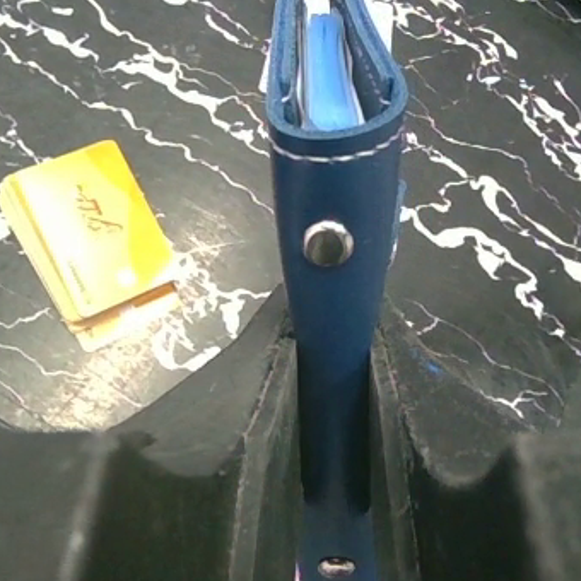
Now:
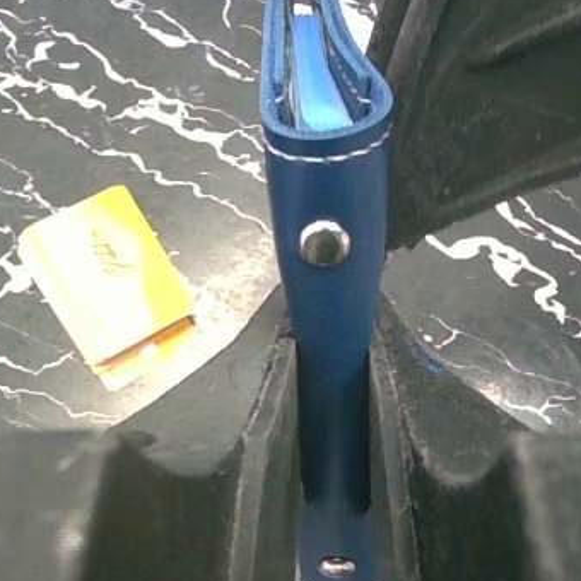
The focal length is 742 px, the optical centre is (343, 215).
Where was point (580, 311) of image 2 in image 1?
[557, 309]
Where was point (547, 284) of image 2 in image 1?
[528, 280]
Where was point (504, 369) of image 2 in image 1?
[481, 360]
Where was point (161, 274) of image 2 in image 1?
[147, 236]
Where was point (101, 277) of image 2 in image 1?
[85, 233]
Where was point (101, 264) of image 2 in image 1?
[86, 219]
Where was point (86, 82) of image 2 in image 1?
[79, 30]
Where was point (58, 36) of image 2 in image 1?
out of view
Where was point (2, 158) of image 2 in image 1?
out of view
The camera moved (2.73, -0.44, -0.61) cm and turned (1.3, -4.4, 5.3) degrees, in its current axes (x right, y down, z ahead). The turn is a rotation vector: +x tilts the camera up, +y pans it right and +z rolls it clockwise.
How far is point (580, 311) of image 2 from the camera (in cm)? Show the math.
In image 1: (557, 309)
Lens distortion: small
With the camera's turn undone = (557, 309) rotated by (-1.3, 4.4, -5.3) degrees = (630, 305)
Shift in x = 630 − 580 = 50 px
Pixels from centre = 630 − 343 = 287 px
Depth = (focal length × move right − pixels from centre × move ahead) / shift = (742 × 2.73 − 287 × (-0.61)) / 50 = (2025.66 − (-175.07)) / 50 = 2200.73 / 50 = 44.0 cm
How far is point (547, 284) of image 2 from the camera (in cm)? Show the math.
In image 1: (528, 280)
Lens distortion: small
With the camera's turn undone = (528, 280) rotated by (-1.3, 4.4, -5.3) degrees = (596, 278)
Shift in x = 596 − 547 = 49 px
Pixels from centre = 596 − 343 = 253 px
Depth = (focal length × move right − pixels from centre × move ahead) / shift = (742 × 2.73 − 253 × (-0.61)) / 49 = (2025.66 − (-154.33)) / 49 = 2179.99 / 49 = 44.5 cm
